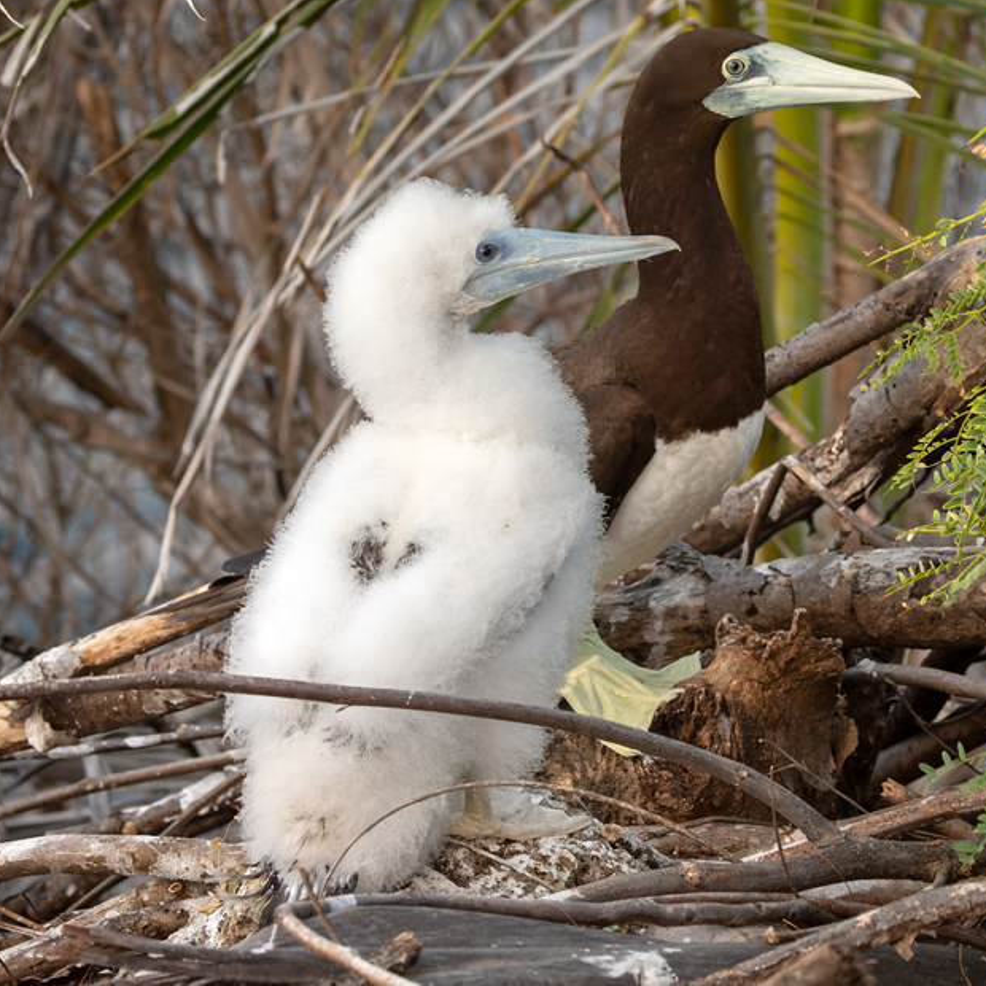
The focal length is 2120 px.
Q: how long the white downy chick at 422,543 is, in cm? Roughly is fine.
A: Roughly 40 cm.
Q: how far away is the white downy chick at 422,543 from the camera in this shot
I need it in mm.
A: Roughly 1173 mm.
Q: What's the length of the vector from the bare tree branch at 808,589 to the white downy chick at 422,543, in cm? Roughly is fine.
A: Roughly 40 cm.
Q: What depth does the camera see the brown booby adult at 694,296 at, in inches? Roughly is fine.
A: Roughly 63 in.
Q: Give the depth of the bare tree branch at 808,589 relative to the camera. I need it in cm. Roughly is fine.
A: Roughly 151 cm.
